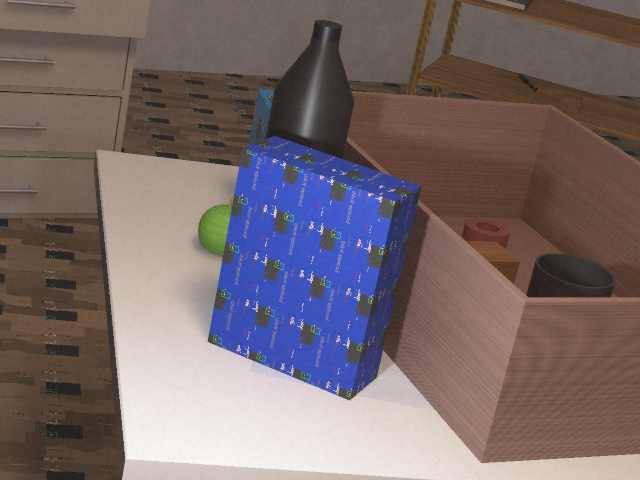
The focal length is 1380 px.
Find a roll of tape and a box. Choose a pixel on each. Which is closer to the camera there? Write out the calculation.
Roll of tape: at (485, 231), depth ≈ 182.0 cm
Box: at (312, 264), depth ≈ 133.9 cm
Compare the depths: 133.9 < 182.0
Closer: box
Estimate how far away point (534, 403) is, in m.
1.292
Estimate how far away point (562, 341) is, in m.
1.273
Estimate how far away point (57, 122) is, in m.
3.175
